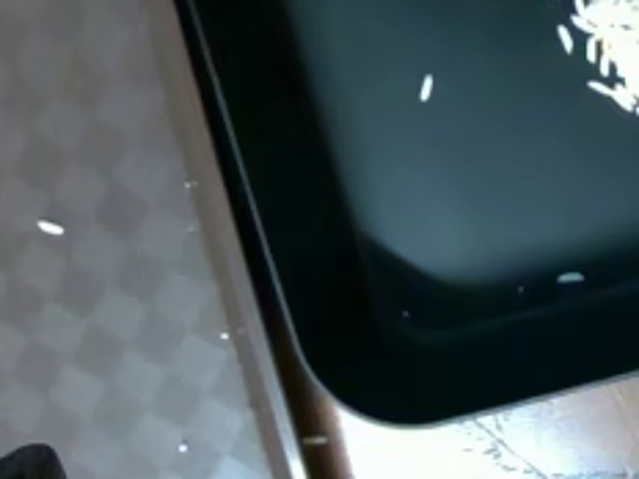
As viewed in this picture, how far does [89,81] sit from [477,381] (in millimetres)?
128

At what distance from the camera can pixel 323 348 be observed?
0.21 metres

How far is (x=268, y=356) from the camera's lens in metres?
0.24

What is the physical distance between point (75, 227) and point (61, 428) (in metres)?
0.06

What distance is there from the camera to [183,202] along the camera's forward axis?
0.806 ft

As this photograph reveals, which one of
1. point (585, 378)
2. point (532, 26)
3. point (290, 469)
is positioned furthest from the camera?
point (290, 469)

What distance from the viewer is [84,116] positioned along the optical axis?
0.25m

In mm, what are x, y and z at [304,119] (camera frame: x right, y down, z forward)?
(-3, -31, 230)

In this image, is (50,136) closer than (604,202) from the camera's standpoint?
No

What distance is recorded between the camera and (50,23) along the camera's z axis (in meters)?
0.25

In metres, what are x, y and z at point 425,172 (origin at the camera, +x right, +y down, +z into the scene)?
(0.028, -0.017, 0.229)

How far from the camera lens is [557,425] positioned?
233 mm

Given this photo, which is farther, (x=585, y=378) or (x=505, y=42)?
(x=505, y=42)

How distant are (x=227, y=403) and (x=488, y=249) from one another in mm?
83

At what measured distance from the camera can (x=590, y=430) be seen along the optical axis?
231 mm

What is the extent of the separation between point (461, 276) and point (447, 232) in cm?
1.2

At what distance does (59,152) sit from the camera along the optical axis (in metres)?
0.25

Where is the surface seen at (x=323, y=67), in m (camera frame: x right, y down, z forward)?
(0.002, -0.044, 0.231)

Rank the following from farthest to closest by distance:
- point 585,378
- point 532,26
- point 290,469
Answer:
point 290,469 → point 532,26 → point 585,378

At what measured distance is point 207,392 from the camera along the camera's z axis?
25.3 cm

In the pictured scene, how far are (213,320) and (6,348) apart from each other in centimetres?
6.0

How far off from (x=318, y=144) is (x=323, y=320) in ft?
0.15

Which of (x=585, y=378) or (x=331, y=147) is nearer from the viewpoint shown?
(x=585, y=378)
